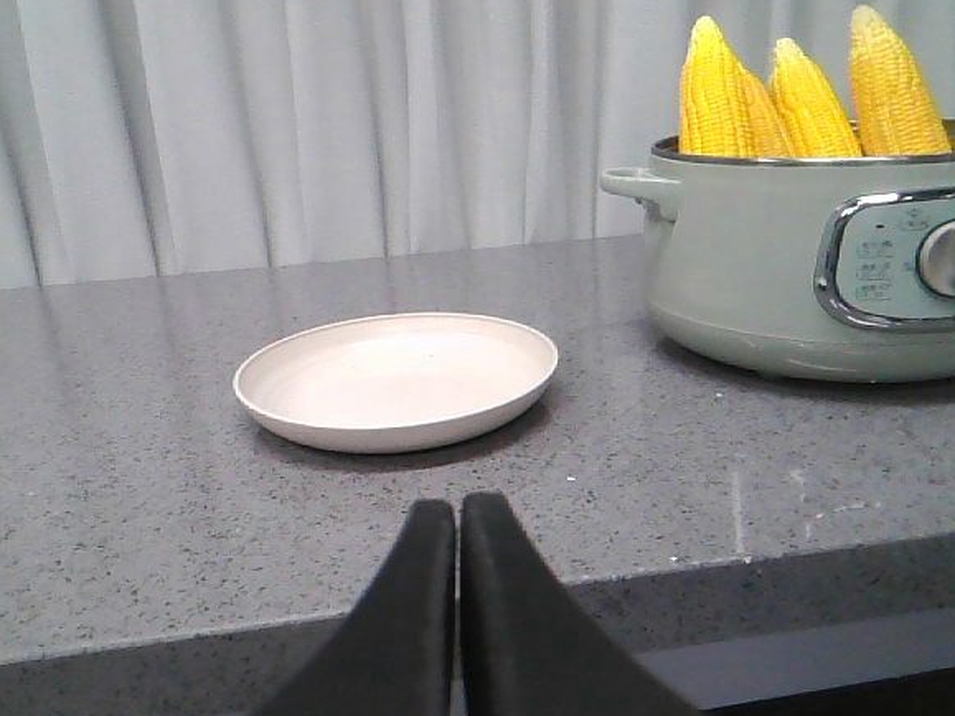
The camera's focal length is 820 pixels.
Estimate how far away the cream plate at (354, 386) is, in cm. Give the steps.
Physical size ≈ 18.4 cm
Edges: (237, 397), (554, 369)
Size in the image = √((554 − 237)² + (397 − 369)²) = 318 px
Distance = focal length × physical size / size in the image = 820 × 18.4 / 318 = 47.4 cm
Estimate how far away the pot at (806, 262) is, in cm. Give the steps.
Physical size ≈ 12.0 cm
Edges: (801, 161), (813, 377)
Size in the image = √((813 − 801)² + (377 − 161)²) = 216 px
Distance = focal length × physical size / size in the image = 820 × 12.0 / 216 = 45.6 cm
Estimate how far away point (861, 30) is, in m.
0.57
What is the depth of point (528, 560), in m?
0.10
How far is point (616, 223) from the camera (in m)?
0.94
